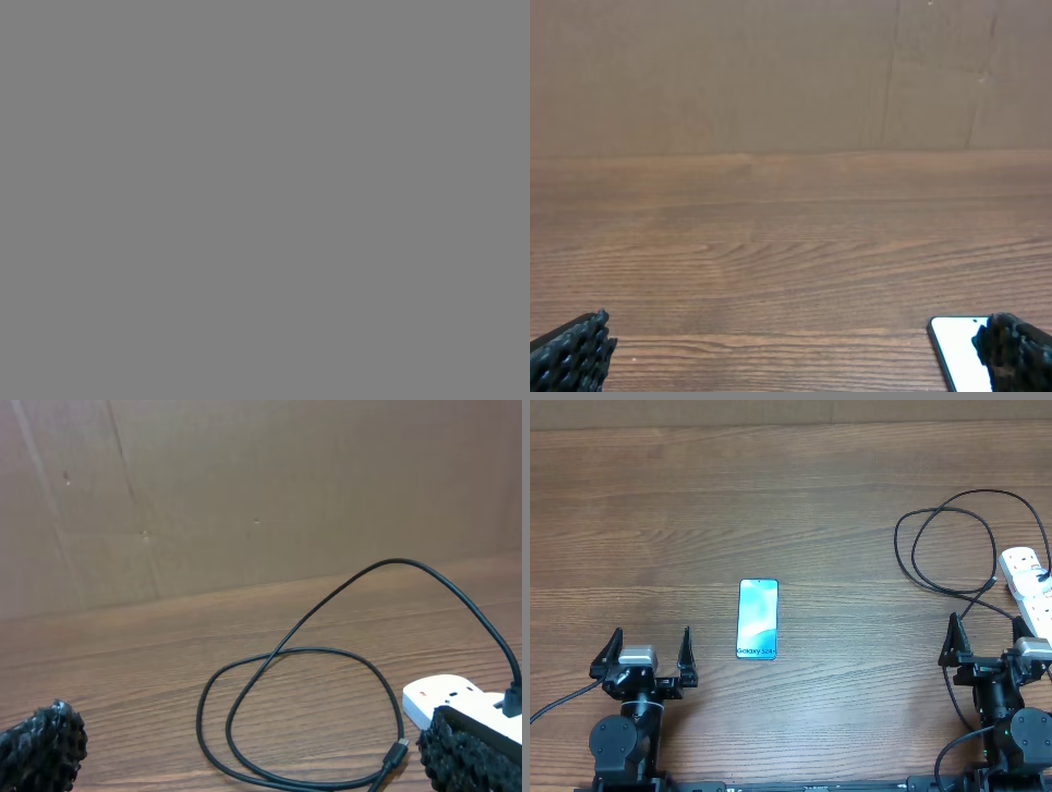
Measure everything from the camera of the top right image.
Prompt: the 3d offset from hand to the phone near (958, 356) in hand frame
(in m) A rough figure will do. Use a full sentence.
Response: The arm brings its fingertips to the phone near (958, 356) by translating the gripper 0.13 metres to the right, 0.15 metres down and 0.13 metres forward.

